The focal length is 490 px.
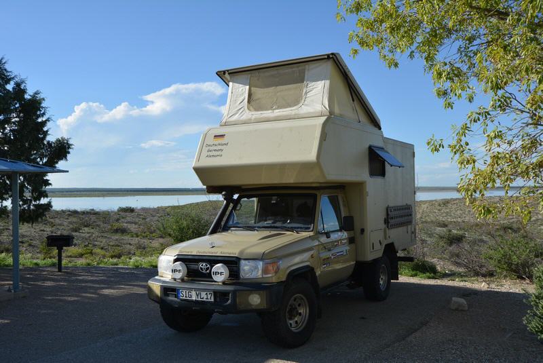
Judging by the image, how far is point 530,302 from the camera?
6473mm

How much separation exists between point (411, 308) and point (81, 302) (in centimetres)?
617

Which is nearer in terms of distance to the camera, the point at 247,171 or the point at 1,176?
the point at 247,171

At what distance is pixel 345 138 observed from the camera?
769cm

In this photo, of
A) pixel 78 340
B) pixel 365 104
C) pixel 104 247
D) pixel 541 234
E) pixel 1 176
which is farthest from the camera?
pixel 104 247

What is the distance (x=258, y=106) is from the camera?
26.7 ft

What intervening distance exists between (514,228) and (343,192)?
14.6 m

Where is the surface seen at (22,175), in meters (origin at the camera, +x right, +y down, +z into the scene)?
(-6.74, -0.17, 13.22)

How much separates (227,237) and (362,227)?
98.9 inches

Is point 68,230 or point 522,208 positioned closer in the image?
point 522,208

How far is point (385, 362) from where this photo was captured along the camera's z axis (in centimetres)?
559

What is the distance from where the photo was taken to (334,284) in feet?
25.0

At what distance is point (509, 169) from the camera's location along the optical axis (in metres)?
7.00

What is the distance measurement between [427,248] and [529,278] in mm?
5703

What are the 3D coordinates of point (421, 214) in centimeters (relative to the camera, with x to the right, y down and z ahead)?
(1110, 247, 3619)

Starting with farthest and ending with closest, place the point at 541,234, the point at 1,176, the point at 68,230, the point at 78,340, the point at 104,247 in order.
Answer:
1. the point at 68,230
2. the point at 104,247
3. the point at 541,234
4. the point at 1,176
5. the point at 78,340

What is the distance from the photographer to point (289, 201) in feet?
24.7

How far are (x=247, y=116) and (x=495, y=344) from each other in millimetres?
4919

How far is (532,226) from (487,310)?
1679 centimetres

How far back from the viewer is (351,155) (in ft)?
25.8

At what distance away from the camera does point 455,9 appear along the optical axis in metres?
7.90

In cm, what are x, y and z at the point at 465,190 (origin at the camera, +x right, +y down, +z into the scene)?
(288, 14, 724)

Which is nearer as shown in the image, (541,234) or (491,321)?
(491,321)
